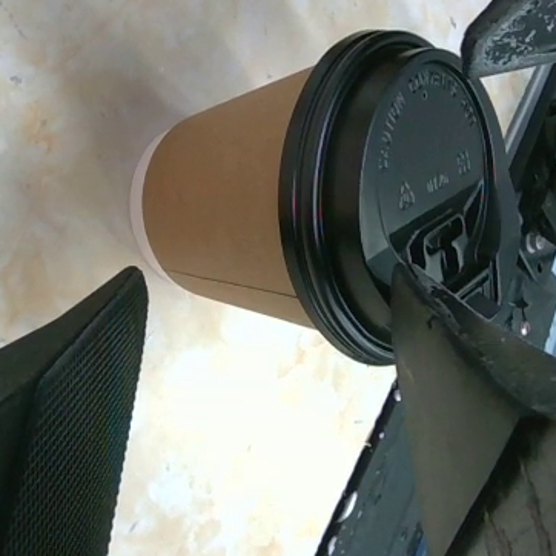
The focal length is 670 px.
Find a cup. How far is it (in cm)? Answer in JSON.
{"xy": [317, 186], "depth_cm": 15.0}
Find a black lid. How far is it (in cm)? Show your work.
Location: (393, 149)
Edges: (387, 362), (395, 33)
Size in the image = √((395 - 387)² + (362 - 33)²) = 329 px
Real size ≈ 8.3 cm
Distance = focal length × real size / size in the image = 670 × 8.3 / 329 = 16.9 cm
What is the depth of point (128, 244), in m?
0.23
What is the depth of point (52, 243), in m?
0.21
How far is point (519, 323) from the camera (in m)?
0.41
